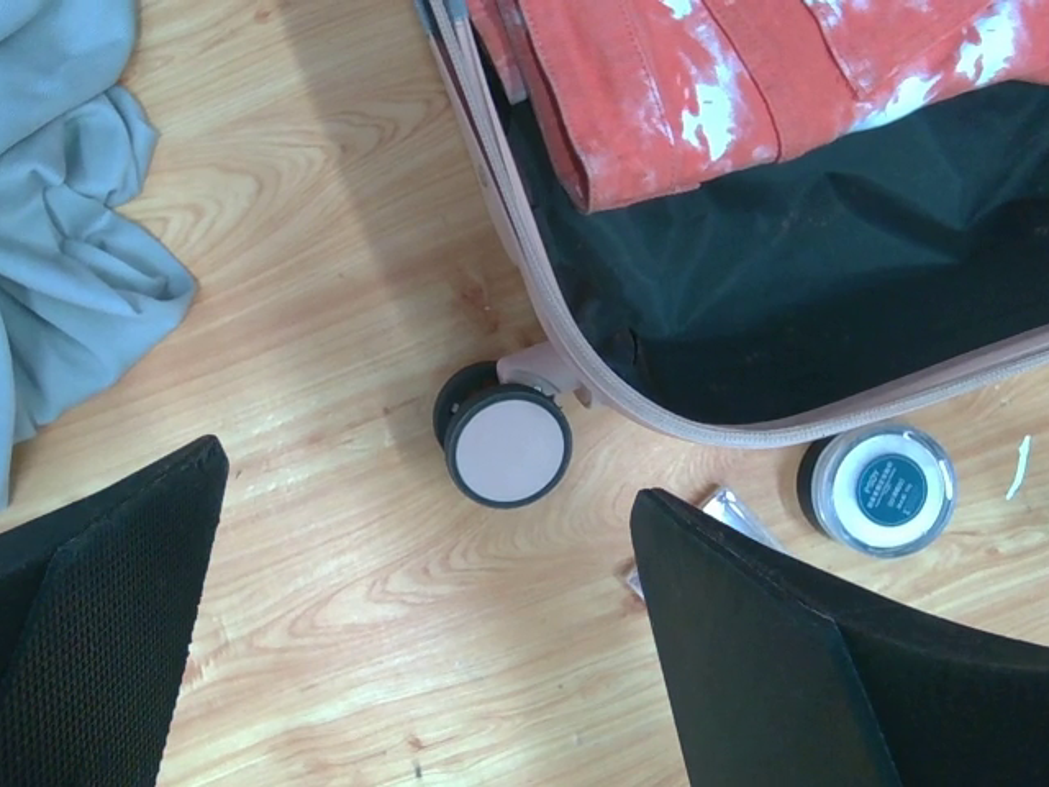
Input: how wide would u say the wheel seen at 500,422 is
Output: 6.6 centimetres
